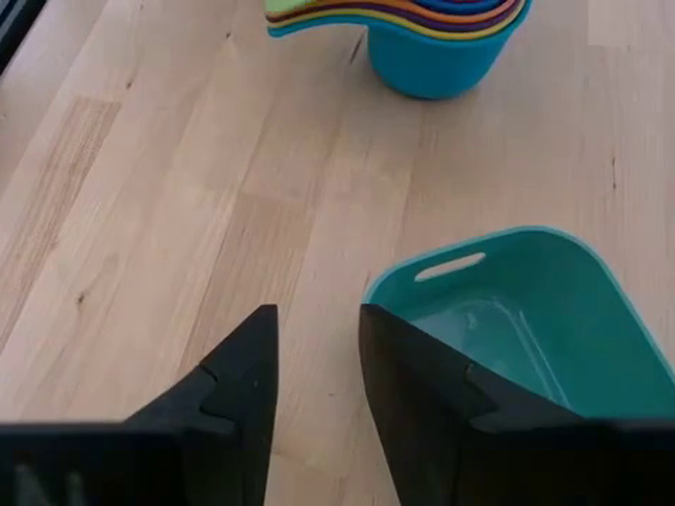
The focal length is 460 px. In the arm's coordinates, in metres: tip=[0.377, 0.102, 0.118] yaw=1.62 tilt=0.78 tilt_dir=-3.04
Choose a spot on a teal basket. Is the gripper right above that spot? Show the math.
Teal basket: pixel (515, 295)
Where the gripper would land: (319, 392)
Error right in the image ≈ 0.098 m
Error up in the image ≈ 0.045 m
Image right, in the arm's axes = (cos(yaw), sin(yaw)) = (cos(1.62), sin(1.62)) = (-0.049, 0.999)
Image up, in the arm's axes = (-sin(yaw), cos(yaw)) = (-0.999, -0.049)
Move = error right · image right + error up · image up = 0.098 · (-0.049, 0.999) + 0.045 · (-0.999, -0.049) = (-0.050, 0.096) m
Target = tip + move = (0.377, 0.102) + (-0.050, 0.096) = (0.327, 0.198) m
Length of the move = √((-0.050)² + 0.096²) = 0.108 m
Lined up (within 0.02 m)? 0.108 ≥ 0.02, so no
